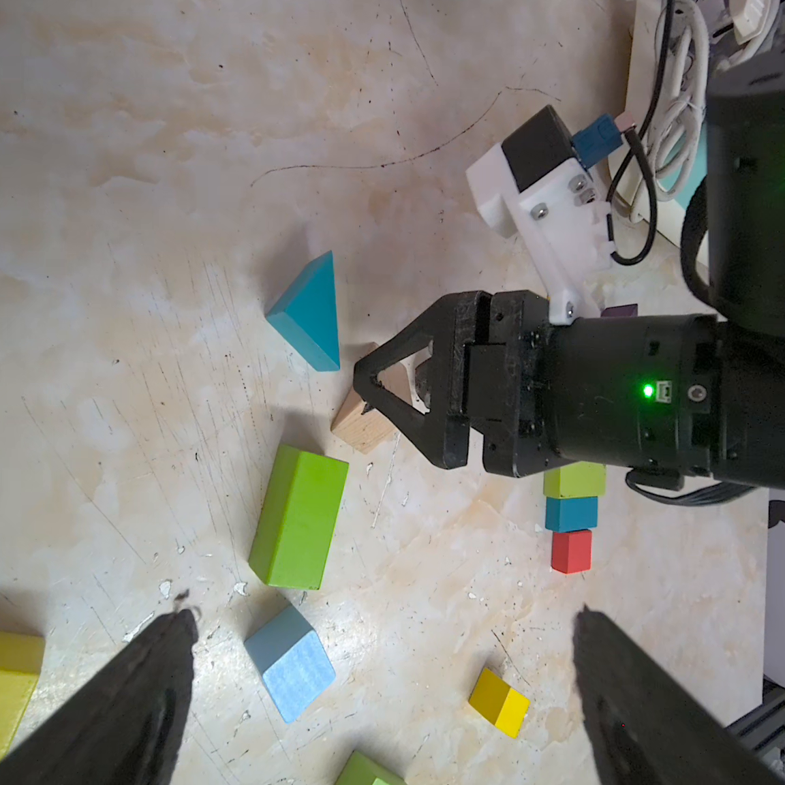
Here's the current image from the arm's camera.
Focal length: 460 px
Question: The wood block at (309, 477), relative to the gripper: left side or right side? Reply in plain English.
Answer: Easy: left.

Question: Does the bare wooden block at (358, 426) lie closer than 10 cm to the tips of the claw? (Y/N)
Answer: N.

Question: How far ahead along the tool axis is the wood block at (309, 477) from the TCP? Reply in plain English.
Answer: 11.6 cm from the fingertips.

